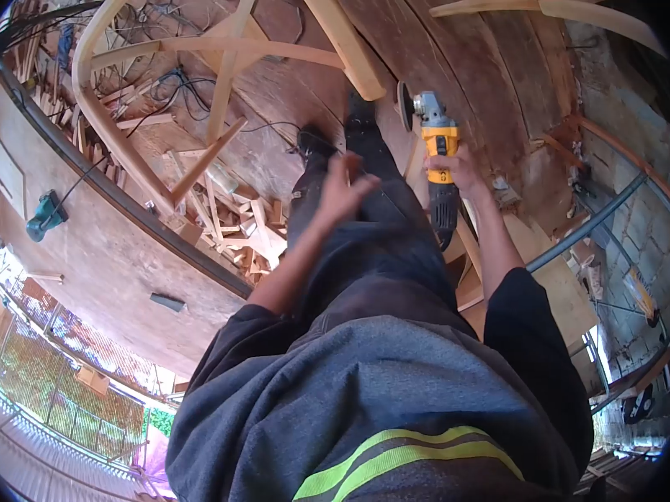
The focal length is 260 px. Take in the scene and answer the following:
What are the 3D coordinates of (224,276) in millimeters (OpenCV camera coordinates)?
(-310, 73, 674)

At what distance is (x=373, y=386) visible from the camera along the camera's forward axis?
0.15 metres

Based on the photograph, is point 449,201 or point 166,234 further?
point 166,234

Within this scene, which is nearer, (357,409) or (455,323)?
(357,409)

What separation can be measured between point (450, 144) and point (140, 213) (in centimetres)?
69.5

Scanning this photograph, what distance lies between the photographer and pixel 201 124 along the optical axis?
0.99 metres

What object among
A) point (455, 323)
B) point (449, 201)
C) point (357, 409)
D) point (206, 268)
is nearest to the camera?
point (357, 409)

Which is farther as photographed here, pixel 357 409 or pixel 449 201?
pixel 449 201

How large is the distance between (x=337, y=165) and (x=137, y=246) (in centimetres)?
54.9

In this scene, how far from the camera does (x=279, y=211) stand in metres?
1.37

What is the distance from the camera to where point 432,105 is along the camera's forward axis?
356 millimetres

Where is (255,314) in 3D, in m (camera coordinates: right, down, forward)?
(-0.123, 0.100, 0.380)

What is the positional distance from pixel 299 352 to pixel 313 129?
1082 millimetres

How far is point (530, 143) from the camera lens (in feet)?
3.80

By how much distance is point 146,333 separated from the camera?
35.02 inches

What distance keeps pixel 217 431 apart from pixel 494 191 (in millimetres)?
1694

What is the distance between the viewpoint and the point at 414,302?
310mm

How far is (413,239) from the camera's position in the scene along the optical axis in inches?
23.46

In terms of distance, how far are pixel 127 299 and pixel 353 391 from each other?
954 mm

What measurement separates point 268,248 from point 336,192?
1.04 metres

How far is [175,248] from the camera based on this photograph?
1.840 ft

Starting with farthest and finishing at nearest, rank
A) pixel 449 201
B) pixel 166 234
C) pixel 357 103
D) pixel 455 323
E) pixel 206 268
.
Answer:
pixel 357 103 → pixel 206 268 → pixel 166 234 → pixel 449 201 → pixel 455 323

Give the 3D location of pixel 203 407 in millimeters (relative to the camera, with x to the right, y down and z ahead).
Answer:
(-109, 133, 166)
